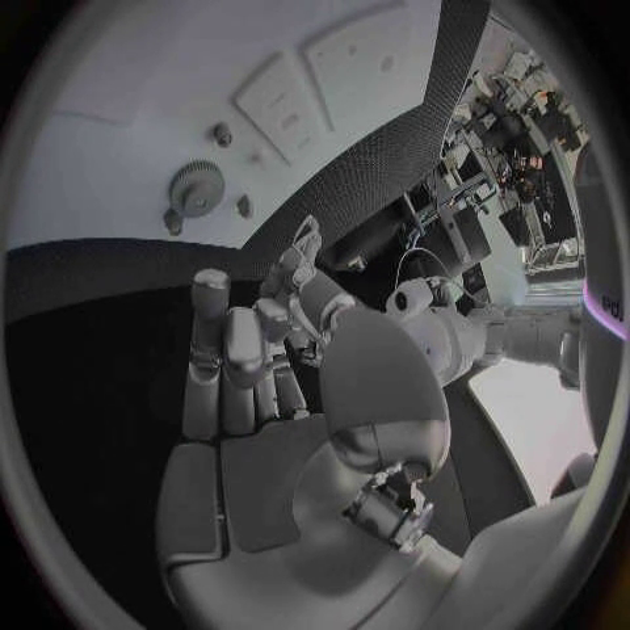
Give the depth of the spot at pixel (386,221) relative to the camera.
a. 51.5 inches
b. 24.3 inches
a

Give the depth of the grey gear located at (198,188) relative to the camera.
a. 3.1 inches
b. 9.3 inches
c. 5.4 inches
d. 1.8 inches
c

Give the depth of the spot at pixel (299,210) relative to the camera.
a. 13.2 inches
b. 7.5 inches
a

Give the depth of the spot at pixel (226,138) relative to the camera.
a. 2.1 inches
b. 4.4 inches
b

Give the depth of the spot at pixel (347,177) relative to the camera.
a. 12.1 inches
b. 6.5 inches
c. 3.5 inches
a

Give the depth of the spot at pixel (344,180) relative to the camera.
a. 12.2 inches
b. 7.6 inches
a

